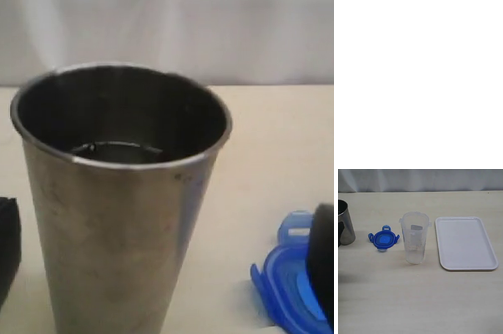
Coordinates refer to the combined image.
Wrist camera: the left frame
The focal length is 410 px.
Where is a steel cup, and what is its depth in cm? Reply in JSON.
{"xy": [109, 250], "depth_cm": 16.1}
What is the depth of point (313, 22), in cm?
54.1
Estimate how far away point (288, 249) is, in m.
0.303
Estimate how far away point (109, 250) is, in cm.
16.2
